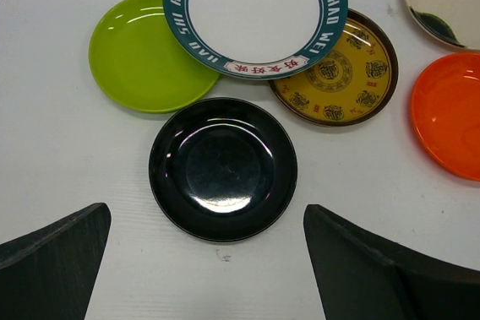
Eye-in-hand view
To be in the horizontal centre of the wrist-camera image, the brown-and-yellow plate @ [346, 87] would need to be nudged to the left.
For the brown-and-yellow plate @ [346, 87] to get to the black plate @ [223, 162], it must be dragged across the image to the left.
Which way the lime-green plate @ [142, 67] moves to reach the black plate @ [223, 162], left or right in the image: right.
In the image, the sideways direction away from the white teal-rimmed plate @ [253, 21] for the gripper is left.
Sliding the white teal-rimmed plate @ [253, 21] over to the black plate @ [223, 162] would move it in the image in this vertical direction: down.
Sliding the brown-and-yellow plate @ [346, 87] over to the white teal-rimmed plate @ [253, 21] would move it in the image in this vertical direction: up.
